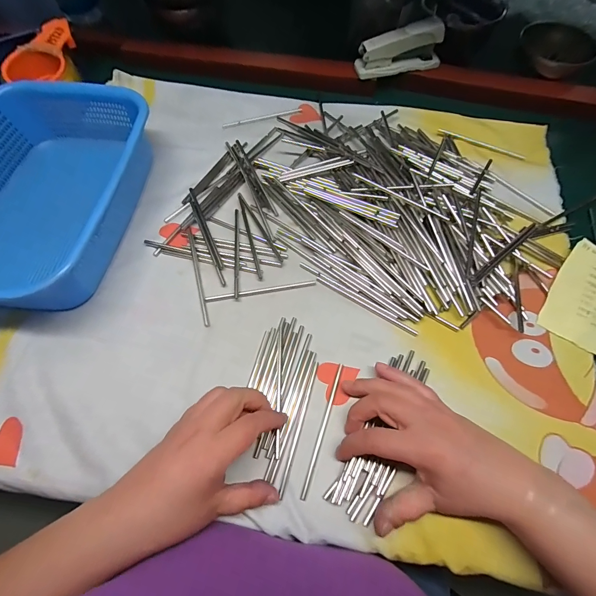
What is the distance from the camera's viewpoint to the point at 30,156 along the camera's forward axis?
444 mm

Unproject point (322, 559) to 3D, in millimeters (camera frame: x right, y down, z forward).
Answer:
(18, 198, 252)

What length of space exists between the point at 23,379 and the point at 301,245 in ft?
1.014

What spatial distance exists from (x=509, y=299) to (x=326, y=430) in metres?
0.239

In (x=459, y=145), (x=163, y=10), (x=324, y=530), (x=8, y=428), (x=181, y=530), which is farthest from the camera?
(x=163, y=10)

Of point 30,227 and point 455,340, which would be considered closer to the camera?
point 455,340

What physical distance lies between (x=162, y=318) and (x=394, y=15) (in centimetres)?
55.0

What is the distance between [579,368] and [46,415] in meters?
0.509

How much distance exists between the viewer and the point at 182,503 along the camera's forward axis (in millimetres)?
228

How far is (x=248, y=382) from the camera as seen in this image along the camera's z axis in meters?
0.320

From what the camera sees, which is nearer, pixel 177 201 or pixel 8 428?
pixel 8 428

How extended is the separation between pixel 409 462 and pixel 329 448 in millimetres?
72

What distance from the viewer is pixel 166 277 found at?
0.368 meters

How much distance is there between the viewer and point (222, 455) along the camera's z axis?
24.3cm

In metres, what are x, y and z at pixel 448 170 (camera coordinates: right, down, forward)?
(0.193, -0.164, 0.427)

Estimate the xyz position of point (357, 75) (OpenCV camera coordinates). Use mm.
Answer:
(88, -327, 489)

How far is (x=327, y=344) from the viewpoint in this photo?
339 millimetres

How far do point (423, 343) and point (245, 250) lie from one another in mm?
220

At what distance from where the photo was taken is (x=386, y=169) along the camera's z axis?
1.381 ft

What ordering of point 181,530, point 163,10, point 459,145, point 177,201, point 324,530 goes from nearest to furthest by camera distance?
point 181,530 < point 324,530 < point 177,201 < point 459,145 < point 163,10

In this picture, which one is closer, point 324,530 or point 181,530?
point 181,530

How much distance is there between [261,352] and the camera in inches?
13.16

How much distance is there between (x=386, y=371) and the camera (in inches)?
12.25
